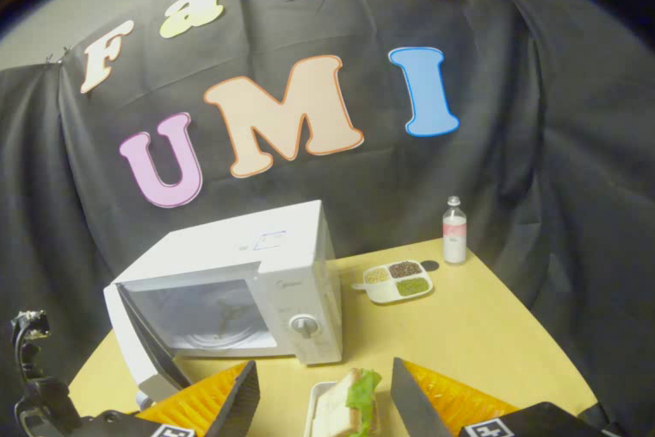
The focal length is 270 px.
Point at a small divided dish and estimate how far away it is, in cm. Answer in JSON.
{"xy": [396, 281], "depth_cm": 65.3}
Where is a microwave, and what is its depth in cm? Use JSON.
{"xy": [228, 294], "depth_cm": 70.6}
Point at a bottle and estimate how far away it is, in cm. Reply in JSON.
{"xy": [454, 216], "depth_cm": 60.2}
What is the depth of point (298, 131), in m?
0.629
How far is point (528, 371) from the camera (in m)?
0.314
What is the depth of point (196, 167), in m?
0.689
